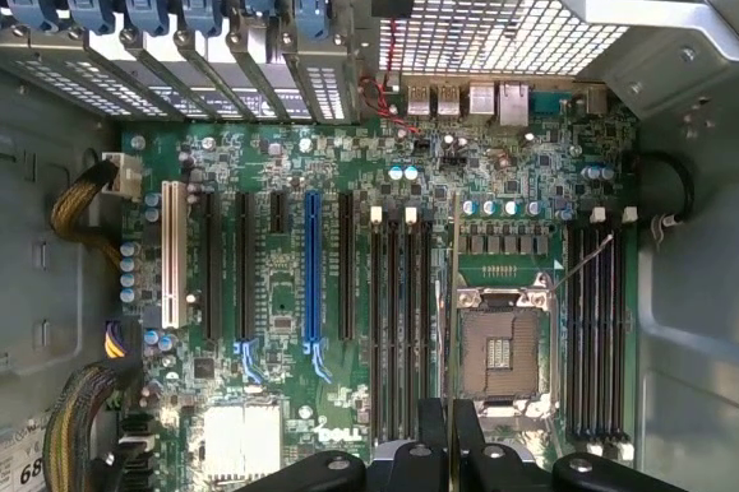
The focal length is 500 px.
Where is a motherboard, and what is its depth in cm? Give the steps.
Position in the image: (324, 277)
Edge pixels: (139, 322), (634, 285)
Size in the image = sqrt((634 - 139)**2 + (322 - 285)**2) = 496 px
Real size ~ 30.7 cm
Depth = focal length * real size / size in the image = 500 * 30.7 / 496 = 30.9 cm
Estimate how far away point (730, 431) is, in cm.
23.8
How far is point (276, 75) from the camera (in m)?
0.228
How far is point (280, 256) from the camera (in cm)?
30.8
